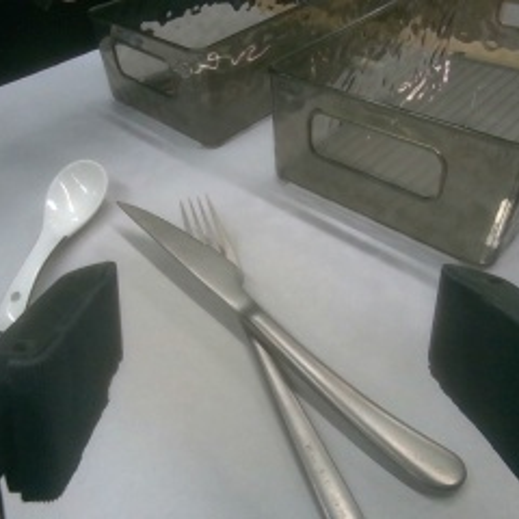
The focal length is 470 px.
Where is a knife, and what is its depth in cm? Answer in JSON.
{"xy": [433, 468], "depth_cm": 17.7}
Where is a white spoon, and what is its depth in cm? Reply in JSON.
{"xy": [76, 193], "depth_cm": 32.9}
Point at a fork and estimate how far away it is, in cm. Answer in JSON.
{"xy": [204, 225], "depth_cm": 30.0}
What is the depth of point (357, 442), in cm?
19.2
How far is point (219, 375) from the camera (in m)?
0.221
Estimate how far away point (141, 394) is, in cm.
21.8
